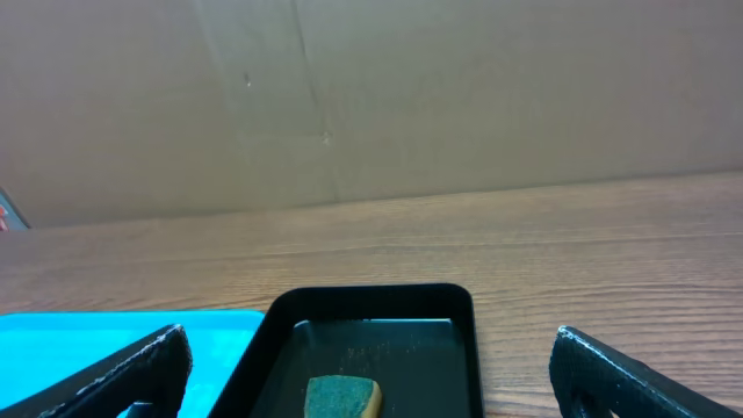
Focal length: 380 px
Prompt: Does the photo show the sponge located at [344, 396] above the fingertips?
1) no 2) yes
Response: 1)

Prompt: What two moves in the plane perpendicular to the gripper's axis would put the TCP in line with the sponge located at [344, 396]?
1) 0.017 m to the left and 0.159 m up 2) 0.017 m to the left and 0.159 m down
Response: 2)

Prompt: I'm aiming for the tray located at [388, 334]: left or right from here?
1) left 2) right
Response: 2)

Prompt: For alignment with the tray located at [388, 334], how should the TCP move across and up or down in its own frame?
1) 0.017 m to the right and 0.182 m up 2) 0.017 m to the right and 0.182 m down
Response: 2)

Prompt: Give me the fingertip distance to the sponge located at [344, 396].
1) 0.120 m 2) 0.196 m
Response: 2)

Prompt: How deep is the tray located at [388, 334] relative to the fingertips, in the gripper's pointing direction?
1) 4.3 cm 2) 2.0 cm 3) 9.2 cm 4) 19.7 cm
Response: 4)

